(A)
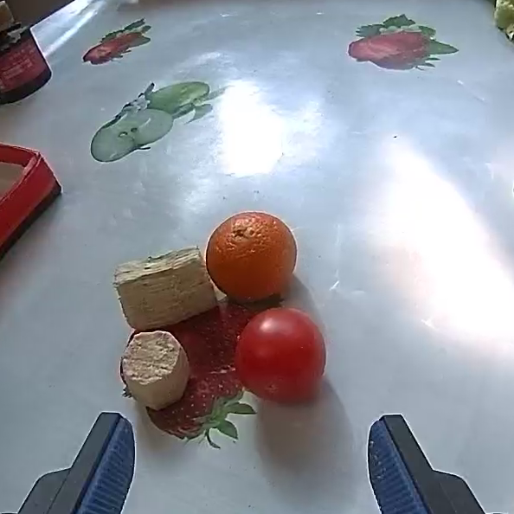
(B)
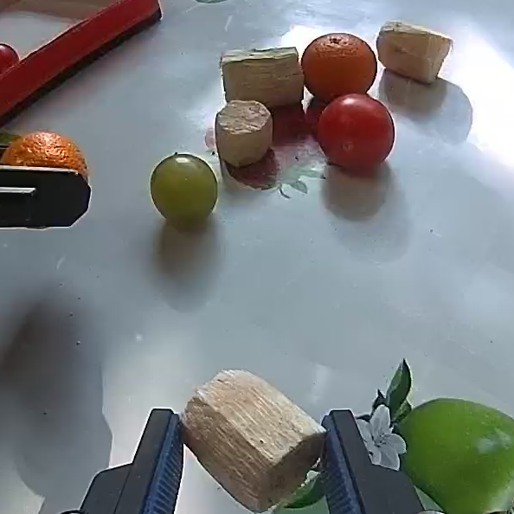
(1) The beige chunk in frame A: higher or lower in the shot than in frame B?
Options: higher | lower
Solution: higher
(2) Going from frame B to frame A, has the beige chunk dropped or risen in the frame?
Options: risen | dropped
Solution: risen
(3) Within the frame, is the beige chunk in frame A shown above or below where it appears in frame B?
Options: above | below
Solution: above
